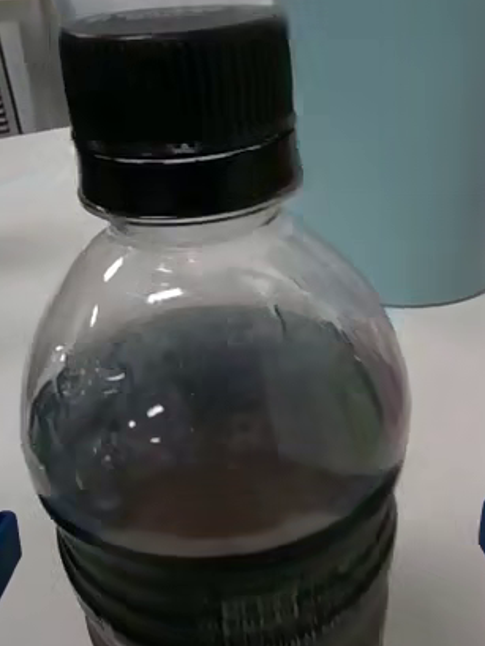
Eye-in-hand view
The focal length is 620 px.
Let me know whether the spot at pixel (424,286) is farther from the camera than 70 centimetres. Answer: No.
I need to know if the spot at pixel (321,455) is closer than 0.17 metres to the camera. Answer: Yes.
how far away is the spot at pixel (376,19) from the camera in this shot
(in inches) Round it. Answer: 11 inches.
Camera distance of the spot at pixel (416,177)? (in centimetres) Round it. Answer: 32 centimetres.
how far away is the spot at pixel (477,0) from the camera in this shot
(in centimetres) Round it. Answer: 28 centimetres.
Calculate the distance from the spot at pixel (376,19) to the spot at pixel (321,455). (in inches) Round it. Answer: 10 inches.
